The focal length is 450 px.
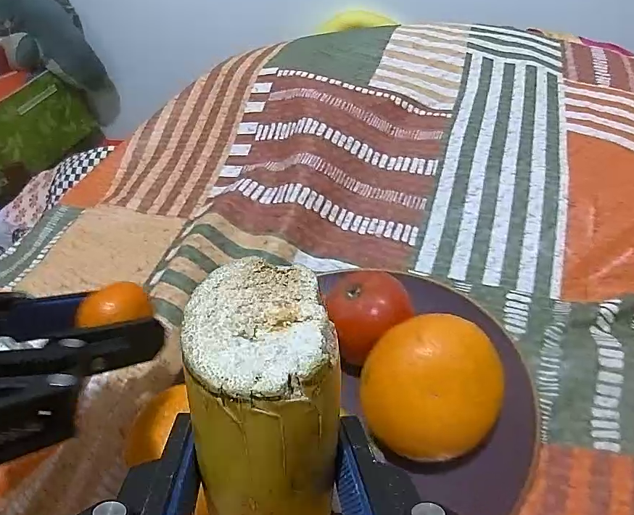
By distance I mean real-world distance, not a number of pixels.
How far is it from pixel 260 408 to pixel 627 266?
27.9 cm

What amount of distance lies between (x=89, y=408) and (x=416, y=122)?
351mm

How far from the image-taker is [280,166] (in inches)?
14.33

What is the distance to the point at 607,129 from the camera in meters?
0.343

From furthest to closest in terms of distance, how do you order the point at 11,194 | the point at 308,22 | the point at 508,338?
the point at 308,22
the point at 11,194
the point at 508,338

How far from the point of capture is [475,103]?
0.394 meters

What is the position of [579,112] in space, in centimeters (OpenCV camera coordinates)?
(25.5, -14.6, 36.4)

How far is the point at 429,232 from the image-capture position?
12.74 inches

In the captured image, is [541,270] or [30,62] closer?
[541,270]

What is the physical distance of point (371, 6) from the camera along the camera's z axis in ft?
3.463

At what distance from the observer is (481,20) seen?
997 mm

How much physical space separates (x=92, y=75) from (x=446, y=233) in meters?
1.417

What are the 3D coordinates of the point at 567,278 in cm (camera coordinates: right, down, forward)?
(17.1, 0.9, 27.1)

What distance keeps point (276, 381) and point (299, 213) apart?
25.7cm

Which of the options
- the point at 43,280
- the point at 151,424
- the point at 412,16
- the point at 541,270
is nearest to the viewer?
the point at 151,424

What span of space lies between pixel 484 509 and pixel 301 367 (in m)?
0.136

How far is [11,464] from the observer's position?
20.8 centimetres

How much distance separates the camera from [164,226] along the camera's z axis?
371mm

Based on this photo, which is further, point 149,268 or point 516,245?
point 149,268

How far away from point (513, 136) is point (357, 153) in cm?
13.8

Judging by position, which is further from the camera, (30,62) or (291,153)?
(30,62)

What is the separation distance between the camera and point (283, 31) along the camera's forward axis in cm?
116.5

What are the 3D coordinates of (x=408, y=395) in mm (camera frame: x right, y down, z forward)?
(38, 54, 172)
